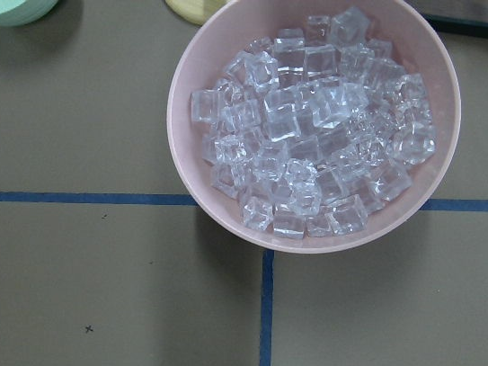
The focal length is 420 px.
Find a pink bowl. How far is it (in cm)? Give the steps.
Location: (244, 22)
Opposite edges: (167, 126), (459, 126)
Size in pixels = 459 - 167 = 292 px
Physical size ≈ 20.4 cm
Distance = focal length * physical size / size in pixels = 420 * 20.4 / 292 = 29.3 cm
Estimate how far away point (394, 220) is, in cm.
27.7
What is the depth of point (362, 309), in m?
0.36
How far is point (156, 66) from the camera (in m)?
0.42
